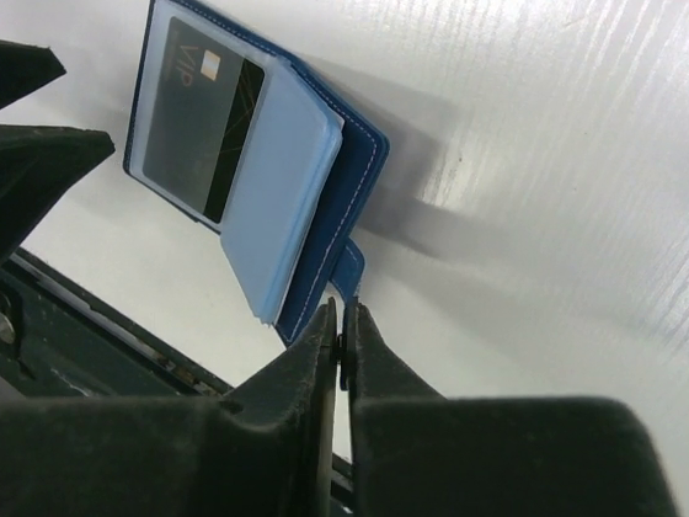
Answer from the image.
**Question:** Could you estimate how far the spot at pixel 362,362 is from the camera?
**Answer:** 96 millimeters

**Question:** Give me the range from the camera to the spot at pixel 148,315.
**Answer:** 320 millimeters

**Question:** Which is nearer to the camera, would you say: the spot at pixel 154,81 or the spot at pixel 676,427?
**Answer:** The spot at pixel 676,427

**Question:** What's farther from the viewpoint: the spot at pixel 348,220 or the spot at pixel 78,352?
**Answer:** The spot at pixel 78,352

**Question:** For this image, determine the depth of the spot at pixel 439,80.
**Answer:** 179 millimeters

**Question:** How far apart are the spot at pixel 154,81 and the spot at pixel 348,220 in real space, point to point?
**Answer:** 133 millimeters

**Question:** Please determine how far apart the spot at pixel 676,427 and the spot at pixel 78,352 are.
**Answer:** 388 millimeters

